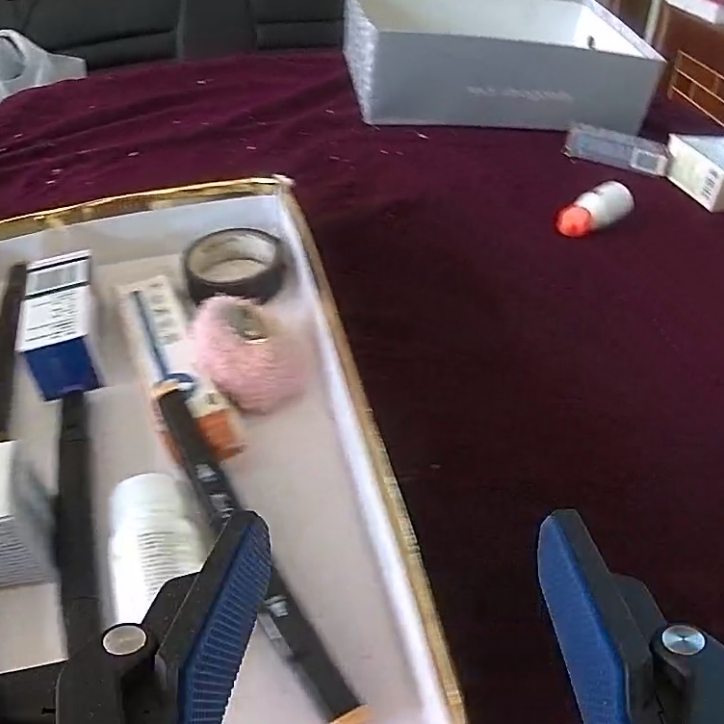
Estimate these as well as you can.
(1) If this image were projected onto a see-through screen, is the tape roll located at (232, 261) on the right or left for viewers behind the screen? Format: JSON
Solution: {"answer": "right"}
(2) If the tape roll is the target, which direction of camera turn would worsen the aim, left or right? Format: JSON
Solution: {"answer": "right"}
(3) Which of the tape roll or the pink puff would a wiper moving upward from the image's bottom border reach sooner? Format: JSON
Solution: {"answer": "the pink puff"}
